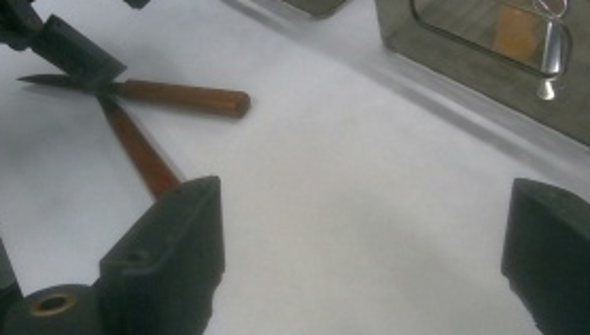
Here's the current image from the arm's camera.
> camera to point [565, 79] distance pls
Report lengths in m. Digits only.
0.187
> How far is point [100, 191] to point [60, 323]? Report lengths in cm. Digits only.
22.8
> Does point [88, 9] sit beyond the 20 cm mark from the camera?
Yep.
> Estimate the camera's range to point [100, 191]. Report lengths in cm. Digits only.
27.4
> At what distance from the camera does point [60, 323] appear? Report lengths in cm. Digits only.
6.2
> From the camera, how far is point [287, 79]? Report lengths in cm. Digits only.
29.0
